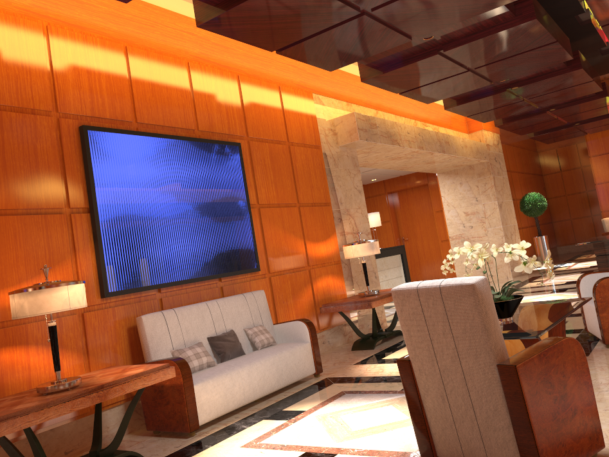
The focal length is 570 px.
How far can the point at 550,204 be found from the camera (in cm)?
1894

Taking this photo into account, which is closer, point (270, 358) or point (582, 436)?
point (582, 436)

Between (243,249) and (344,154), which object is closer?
(243,249)

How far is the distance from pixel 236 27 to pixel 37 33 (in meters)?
1.64

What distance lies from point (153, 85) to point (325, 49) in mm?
1784

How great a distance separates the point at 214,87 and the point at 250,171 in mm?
1022

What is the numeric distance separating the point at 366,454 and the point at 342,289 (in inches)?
172

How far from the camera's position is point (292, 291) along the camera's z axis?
6809mm

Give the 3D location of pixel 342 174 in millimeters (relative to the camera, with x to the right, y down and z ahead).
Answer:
(556, -797, 8318)

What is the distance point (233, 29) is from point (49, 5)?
5.11ft

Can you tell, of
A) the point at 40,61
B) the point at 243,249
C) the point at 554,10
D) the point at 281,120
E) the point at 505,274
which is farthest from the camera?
the point at 505,274

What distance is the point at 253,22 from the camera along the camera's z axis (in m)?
4.92

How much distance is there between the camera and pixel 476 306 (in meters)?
2.57

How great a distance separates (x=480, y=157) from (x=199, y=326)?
30.5 feet

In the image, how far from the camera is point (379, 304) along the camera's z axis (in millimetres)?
6666

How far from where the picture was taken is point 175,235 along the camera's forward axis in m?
5.39

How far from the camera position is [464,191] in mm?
13569

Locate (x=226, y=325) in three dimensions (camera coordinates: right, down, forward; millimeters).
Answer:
(-730, 906, 5388)

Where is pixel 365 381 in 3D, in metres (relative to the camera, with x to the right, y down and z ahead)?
(0.55, 1.38, 5.22)

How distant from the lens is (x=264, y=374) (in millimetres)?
5040

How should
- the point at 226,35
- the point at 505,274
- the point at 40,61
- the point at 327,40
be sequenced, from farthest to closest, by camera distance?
the point at 505,274 → the point at 327,40 → the point at 226,35 → the point at 40,61

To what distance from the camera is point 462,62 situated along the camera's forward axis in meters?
7.08

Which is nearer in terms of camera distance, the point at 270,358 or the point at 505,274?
the point at 270,358
